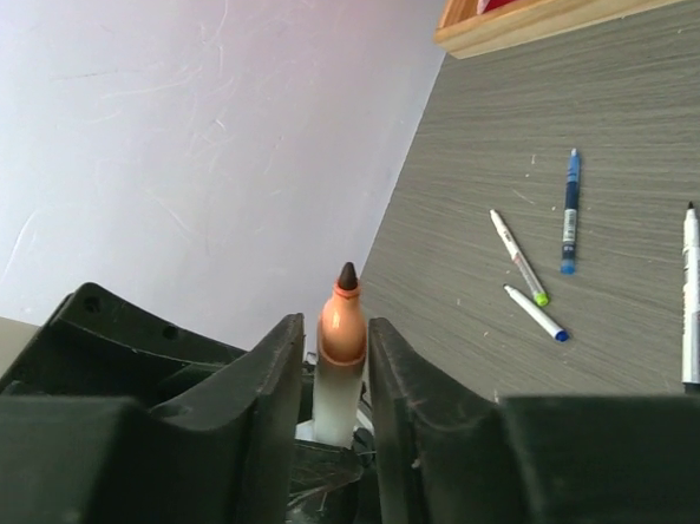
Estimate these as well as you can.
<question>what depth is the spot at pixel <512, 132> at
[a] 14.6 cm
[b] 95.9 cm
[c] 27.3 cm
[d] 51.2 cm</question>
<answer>d</answer>
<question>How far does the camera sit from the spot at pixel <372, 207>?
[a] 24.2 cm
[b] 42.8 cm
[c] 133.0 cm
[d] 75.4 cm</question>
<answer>d</answer>
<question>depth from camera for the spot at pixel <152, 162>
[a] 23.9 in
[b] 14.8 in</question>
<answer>a</answer>
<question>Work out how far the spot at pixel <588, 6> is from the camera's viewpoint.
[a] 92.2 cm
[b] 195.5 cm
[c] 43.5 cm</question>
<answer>c</answer>
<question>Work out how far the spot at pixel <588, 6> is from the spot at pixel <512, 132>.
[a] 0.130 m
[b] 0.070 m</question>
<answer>a</answer>
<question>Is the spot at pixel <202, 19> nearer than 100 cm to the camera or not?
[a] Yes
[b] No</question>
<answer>a</answer>
